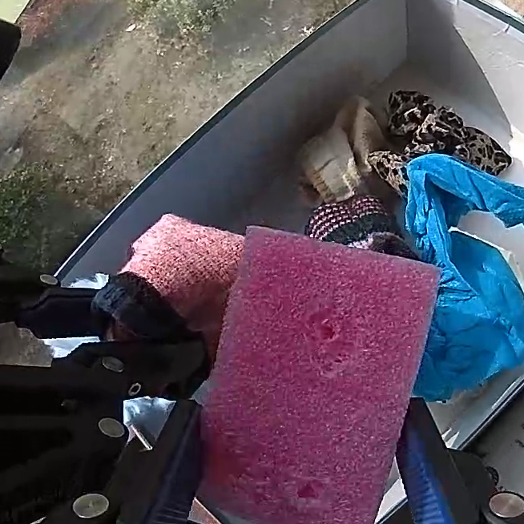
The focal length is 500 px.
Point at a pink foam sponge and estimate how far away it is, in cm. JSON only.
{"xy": [321, 369], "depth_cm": 10.6}
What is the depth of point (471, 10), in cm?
24.9
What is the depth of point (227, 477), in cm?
10.9
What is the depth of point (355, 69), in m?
0.305
